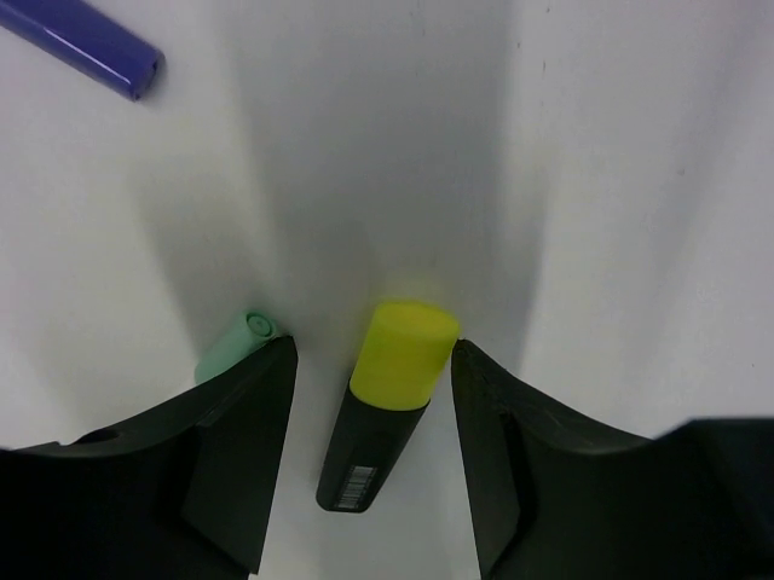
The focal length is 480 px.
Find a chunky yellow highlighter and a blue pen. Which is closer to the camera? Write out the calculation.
Chunky yellow highlighter: at (413, 335), depth ≈ 13.7 cm
Blue pen: at (68, 29), depth ≈ 8.9 cm
Depths: 8.9 < 13.7
Closer: blue pen
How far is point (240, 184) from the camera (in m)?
0.12
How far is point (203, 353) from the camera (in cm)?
14.9
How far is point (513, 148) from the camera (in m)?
0.12
